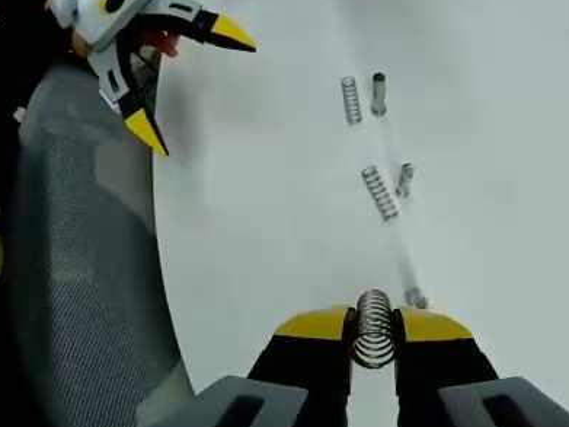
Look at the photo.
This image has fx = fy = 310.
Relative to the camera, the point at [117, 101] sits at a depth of 236 millimeters.
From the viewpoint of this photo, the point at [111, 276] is 302 millimeters away.
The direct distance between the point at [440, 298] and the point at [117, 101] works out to 336 millimeters.
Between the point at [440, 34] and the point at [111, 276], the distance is 479 millimeters.
